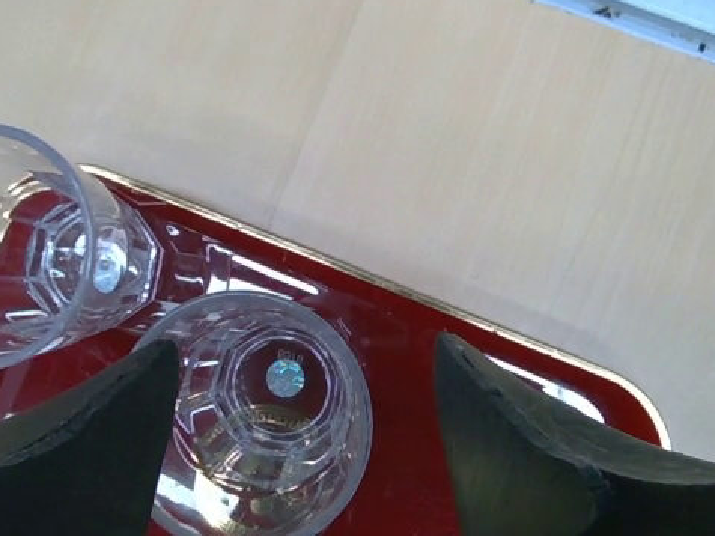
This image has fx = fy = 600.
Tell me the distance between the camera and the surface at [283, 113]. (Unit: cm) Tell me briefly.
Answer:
The depth of the surface at [283, 113] is 21.9 centimeters.
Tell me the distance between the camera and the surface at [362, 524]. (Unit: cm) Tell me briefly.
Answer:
The depth of the surface at [362, 524] is 20.8 centimeters.
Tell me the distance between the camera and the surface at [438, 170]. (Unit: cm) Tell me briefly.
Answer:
The depth of the surface at [438, 170] is 21.6 centimeters.
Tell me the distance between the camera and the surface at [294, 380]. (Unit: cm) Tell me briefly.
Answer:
The depth of the surface at [294, 380] is 20.7 centimeters.
